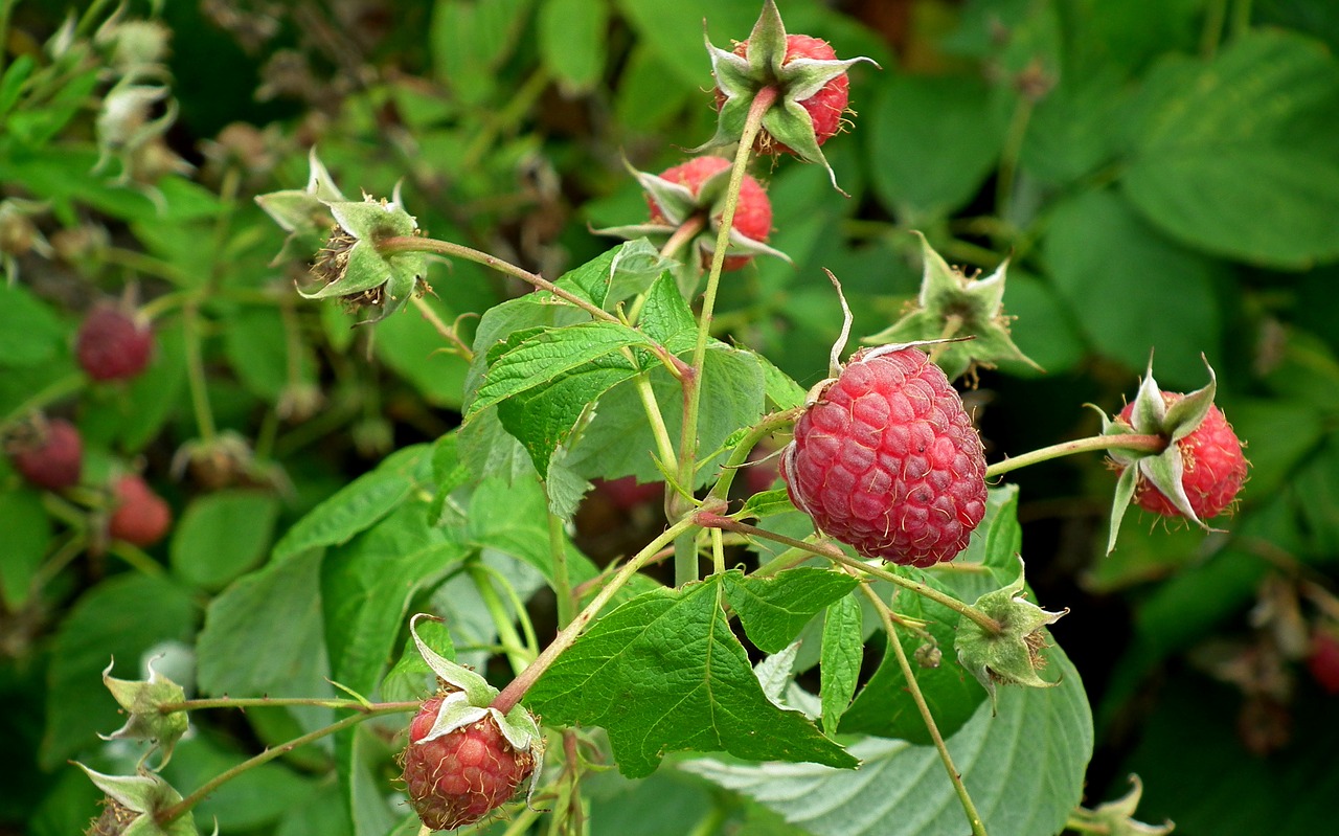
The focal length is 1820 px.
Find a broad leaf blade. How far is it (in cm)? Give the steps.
Position in the image: (673, 687)
Opposite edges: (563, 655), (855, 763)
Size in pixels = √((855 − 563)² + (763 − 655)²) = 311 px
Physical size ≈ 3.1 cm
Distance = focal length × physical size ÷ size in pixels = 1820 × 3.1 ÷ 311 = 18.1 cm
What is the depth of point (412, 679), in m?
0.197
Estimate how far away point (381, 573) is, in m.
0.231
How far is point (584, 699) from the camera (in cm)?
18.2
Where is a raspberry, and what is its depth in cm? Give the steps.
Position in the image: (890, 459)
Opposite edges: (850, 361), (931, 564)
Size in pixels = √((931 − 850)² + (564 − 361)²) = 219 px
Physical size ≈ 2.1 cm
Distance = focal length × physical size ÷ size in pixels = 1820 × 2.1 ÷ 219 = 17.5 cm
